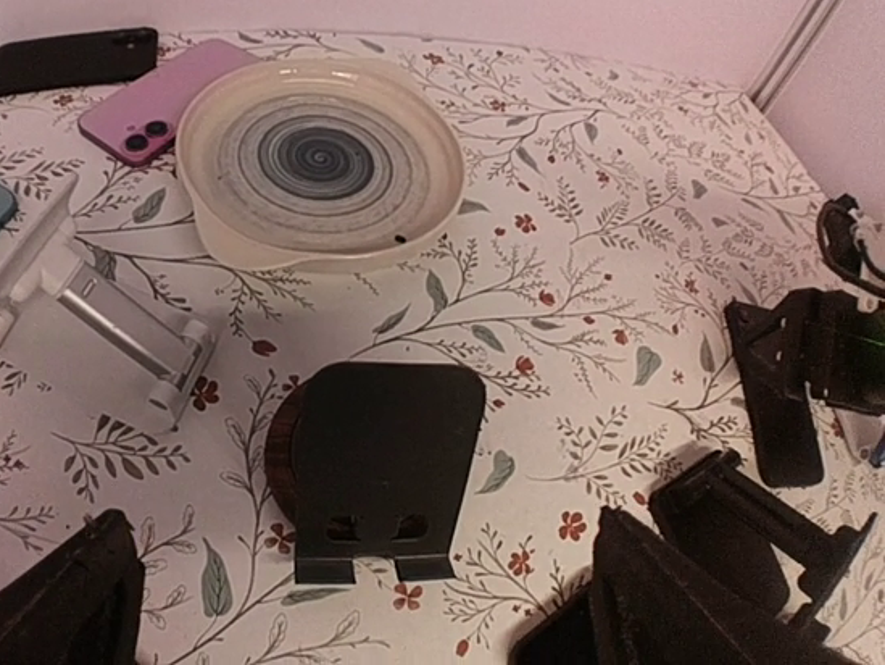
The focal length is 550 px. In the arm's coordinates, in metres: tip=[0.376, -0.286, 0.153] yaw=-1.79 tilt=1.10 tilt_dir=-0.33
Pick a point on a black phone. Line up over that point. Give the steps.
Black phone: pixel (108, 55)
Where the gripper would land: (294, 591)
Error right in the picture ≈ -0.181 m
Error up in the picture ≈ 0.351 m
Picture right, in the arm's axes = (cos(yaw), sin(yaw)) = (cos(-1.79), sin(-1.79)) = (-0.217, -0.976)
Picture up, in the arm's axes = (-sin(yaw), cos(yaw)) = (0.976, -0.217)
Move = error right × picture right + error up × picture up = -0.181 × (-0.217, -0.976) + 0.351 × (0.976, -0.217) = (0.382, 0.100) m
Target = tip + move = (0.376, -0.286) + (0.382, 0.100) = (0.758, -0.186) m
Distance to move = √(0.382² + 0.100²) = 0.395 m
Lined up before the move (within 0.02 m)? 0.395 ≥ 0.02, so no
